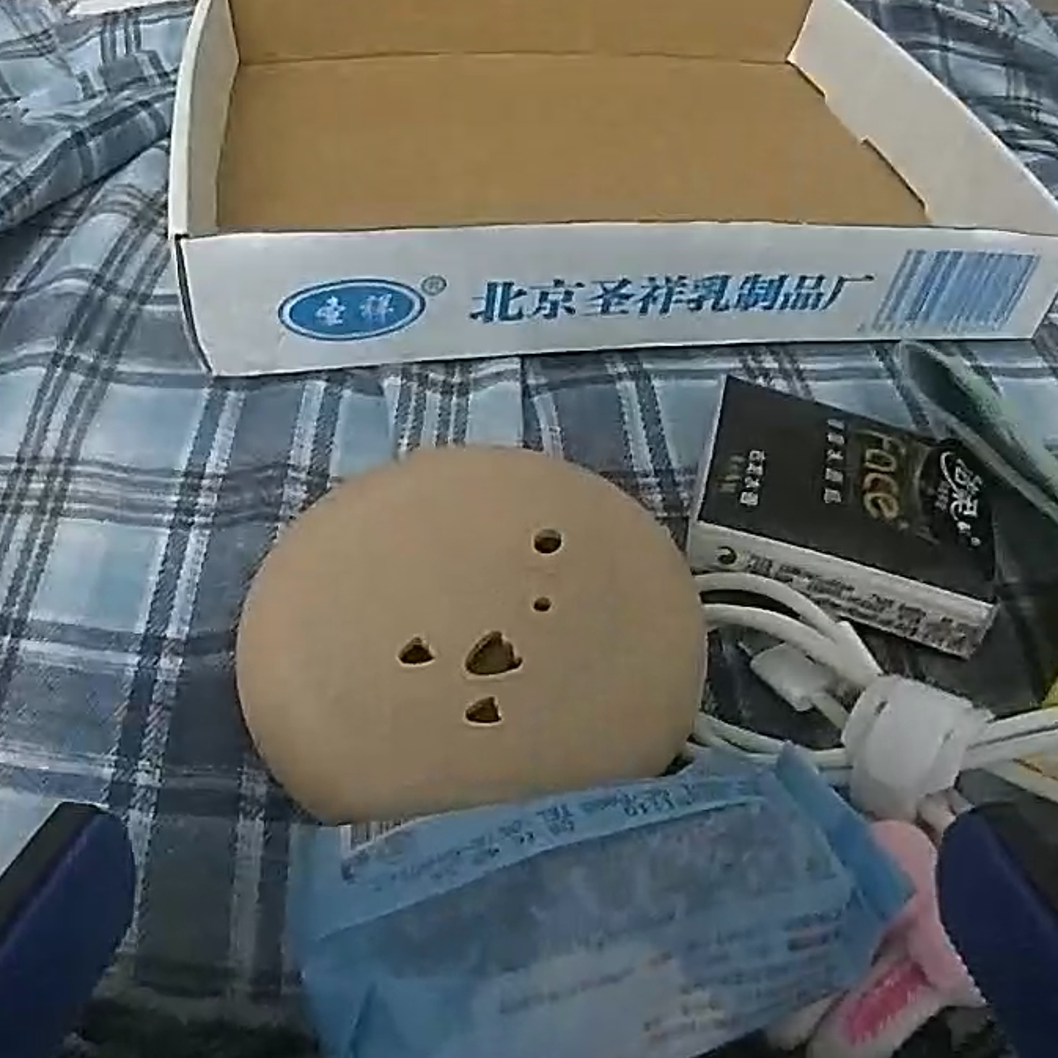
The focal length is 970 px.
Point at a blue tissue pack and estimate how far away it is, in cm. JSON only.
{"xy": [588, 948], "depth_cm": 11.2}
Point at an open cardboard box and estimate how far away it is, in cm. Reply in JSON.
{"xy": [588, 162], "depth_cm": 29.0}
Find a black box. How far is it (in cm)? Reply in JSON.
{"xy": [855, 500], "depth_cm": 18.3}
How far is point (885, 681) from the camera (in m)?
0.150
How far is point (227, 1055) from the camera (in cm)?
11.0
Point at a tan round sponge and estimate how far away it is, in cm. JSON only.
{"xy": [470, 634], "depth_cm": 16.0}
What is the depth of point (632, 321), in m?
0.224
